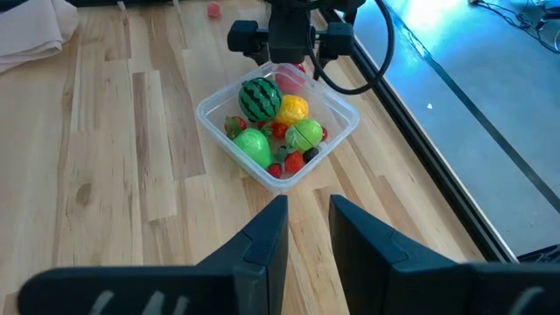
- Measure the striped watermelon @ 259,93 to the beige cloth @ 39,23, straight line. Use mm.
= 403
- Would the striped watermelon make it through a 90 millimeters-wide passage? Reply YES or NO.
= YES
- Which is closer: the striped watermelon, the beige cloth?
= striped watermelon
